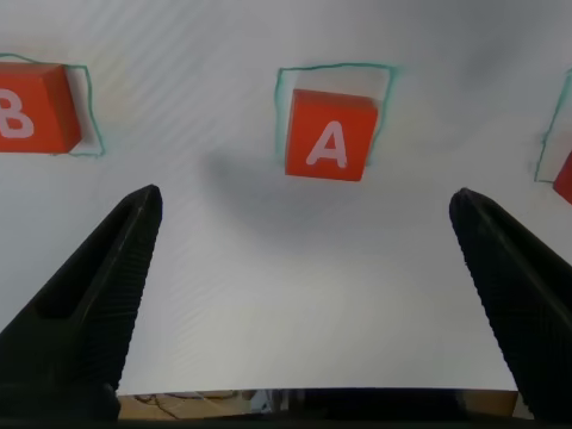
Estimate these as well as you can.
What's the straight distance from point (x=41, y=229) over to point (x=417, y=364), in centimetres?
23 cm.
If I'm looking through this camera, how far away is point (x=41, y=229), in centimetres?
18 cm.
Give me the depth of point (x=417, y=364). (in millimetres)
244 mm.
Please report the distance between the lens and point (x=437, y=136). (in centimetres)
16 cm.
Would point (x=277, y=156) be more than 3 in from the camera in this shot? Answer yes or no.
Yes.
